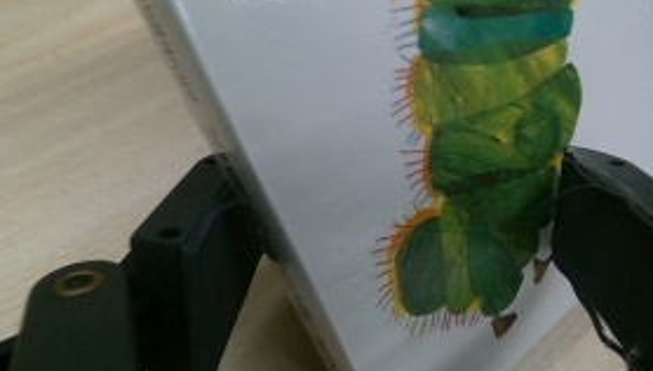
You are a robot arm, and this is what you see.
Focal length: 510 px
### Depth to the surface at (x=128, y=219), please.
12.8 cm

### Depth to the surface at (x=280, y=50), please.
6.4 cm

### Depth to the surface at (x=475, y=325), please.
9.0 cm

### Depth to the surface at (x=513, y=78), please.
8.3 cm

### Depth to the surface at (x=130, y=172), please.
13.3 cm

